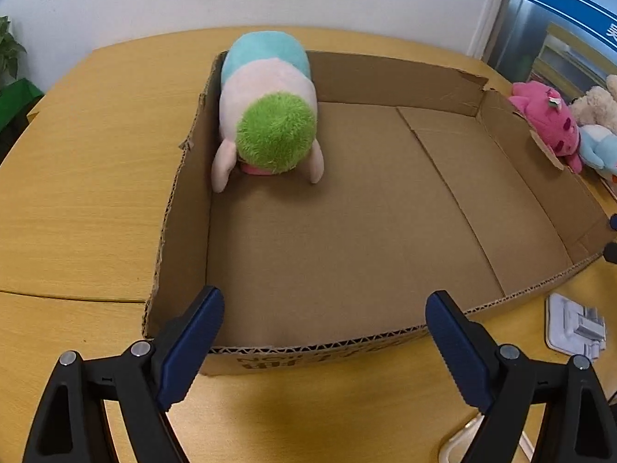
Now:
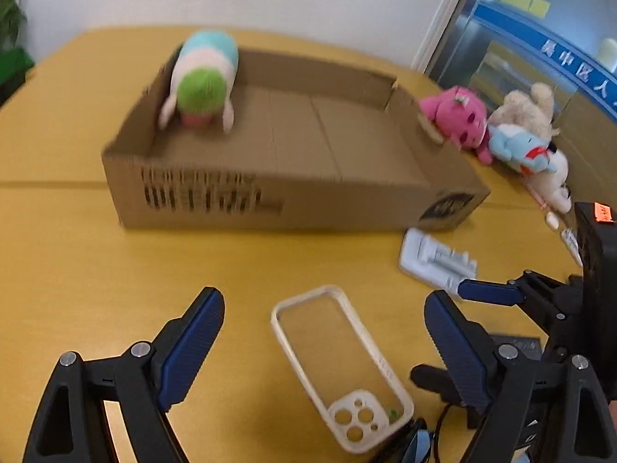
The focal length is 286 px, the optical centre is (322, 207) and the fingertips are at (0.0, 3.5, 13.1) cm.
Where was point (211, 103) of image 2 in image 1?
[298, 151]
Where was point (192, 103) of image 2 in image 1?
[268, 153]
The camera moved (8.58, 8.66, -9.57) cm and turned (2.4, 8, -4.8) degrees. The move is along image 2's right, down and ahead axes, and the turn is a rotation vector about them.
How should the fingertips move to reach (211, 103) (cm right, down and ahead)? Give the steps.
Match in image 1: (298, 151)
Lens distortion: too large to triangulate
Depth ≈ 30.3 cm
Right of the camera ≈ -13.0 cm
Down from the camera ≈ -12.2 cm
From the fingertips = (right, down, depth) - fingertips = (-13.0, -12.2, 30.3) - (0.0, 3.5, 13.1) = (-13.0, -15.7, 17.2) cm
Would closing now pinch that exact spot? no
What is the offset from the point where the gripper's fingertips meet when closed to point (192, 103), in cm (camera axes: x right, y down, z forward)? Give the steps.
Match in image 1: (268, 153)
Lens distortion: too large to triangulate
Depth ≈ 28.7 cm
Right of the camera ≈ -14.8 cm
Down from the camera ≈ -12.0 cm
From the fingertips = (right, down, depth) - fingertips = (-14.8, -12.0, 28.7) - (0.0, 3.5, 13.1) = (-14.8, -15.5, 15.6) cm
Would closing now pinch that exact spot? no
